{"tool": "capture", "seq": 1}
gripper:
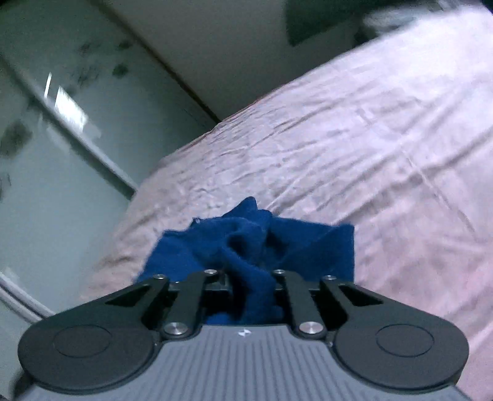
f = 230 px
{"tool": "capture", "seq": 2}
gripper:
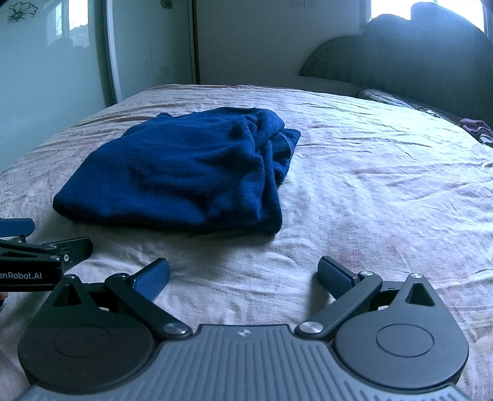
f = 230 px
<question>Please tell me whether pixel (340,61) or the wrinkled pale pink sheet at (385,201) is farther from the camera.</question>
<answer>pixel (340,61)</answer>
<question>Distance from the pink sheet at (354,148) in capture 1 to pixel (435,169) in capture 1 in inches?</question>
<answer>about 3.4 inches</answer>
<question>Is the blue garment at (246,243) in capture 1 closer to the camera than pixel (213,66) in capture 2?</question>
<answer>yes</answer>
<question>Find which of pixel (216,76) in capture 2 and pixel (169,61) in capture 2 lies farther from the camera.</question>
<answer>pixel (216,76) in capture 2</answer>
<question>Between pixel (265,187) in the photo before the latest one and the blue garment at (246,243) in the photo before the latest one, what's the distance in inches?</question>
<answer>about 4.4 inches</answer>
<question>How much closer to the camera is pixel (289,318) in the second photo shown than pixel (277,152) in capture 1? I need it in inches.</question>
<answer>6.6 inches</answer>
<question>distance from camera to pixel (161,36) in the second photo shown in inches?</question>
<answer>about 40.0 inches</answer>
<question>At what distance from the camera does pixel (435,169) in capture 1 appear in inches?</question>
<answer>about 4.7 inches</answer>
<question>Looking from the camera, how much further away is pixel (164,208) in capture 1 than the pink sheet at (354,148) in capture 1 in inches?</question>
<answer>about 9.4 inches</answer>
